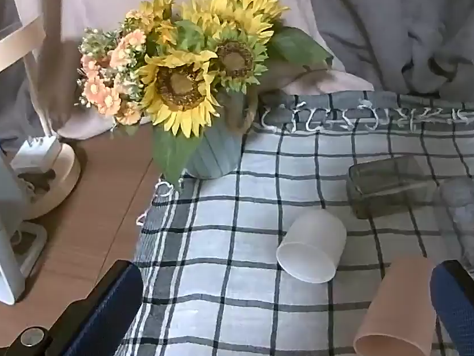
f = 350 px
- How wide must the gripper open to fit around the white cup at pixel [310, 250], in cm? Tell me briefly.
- 6.3 centimeters
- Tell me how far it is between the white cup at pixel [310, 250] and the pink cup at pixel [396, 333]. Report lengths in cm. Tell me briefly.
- ~12.5 centimeters
